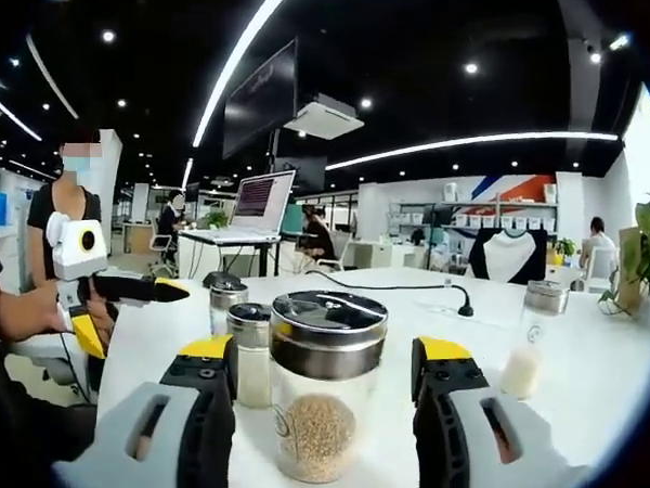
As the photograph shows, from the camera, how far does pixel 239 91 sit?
0.851 m

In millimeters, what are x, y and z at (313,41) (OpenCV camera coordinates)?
(-127, -2238, 1798)

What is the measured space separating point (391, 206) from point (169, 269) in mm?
5035

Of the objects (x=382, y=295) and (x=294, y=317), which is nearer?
(x=294, y=317)

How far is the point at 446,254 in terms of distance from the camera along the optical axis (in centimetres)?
369.8

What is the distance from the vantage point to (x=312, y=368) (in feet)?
0.254

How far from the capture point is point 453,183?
4.548 m

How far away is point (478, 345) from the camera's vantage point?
0.274m

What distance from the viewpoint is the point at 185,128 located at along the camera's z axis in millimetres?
3582

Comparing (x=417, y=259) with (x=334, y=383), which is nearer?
(x=334, y=383)

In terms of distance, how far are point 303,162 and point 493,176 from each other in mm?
4576

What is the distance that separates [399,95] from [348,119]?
2.867ft

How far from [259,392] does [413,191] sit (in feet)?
19.039

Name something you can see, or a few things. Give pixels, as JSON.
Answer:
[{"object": "white table", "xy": [587, 389]}, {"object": "glass seasoning bottle", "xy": [325, 400]}, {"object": "pale-filled bottle", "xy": [528, 351]}]

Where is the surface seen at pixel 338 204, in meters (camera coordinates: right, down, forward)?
(0.349, -1.021, 5.850)

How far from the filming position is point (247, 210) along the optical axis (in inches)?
35.05

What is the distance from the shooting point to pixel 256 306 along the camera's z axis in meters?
0.182

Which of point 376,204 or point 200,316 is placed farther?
point 376,204
